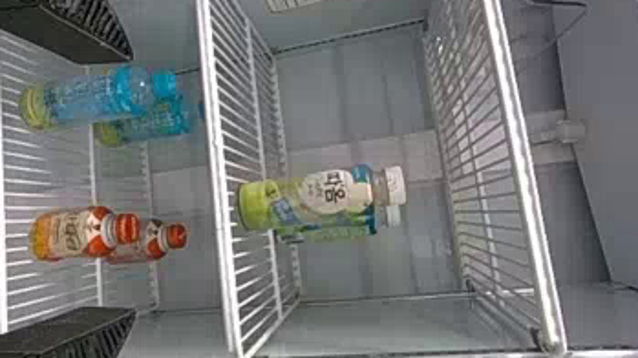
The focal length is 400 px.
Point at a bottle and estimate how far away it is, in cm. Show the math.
Position in the image: (72, 232)
Opposite edges: (29, 237), (138, 228)
Span in pixels = √((138 − 29)² + (237 − 228)²) = 109 px
Physical span ≈ 14.2 cm
Depth = focal length × physical span ÷ span in pixels = 400 × 14.2 ÷ 109 = 52.1 cm
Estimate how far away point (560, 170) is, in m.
0.630
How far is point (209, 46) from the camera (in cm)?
42.4
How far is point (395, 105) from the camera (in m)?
0.713
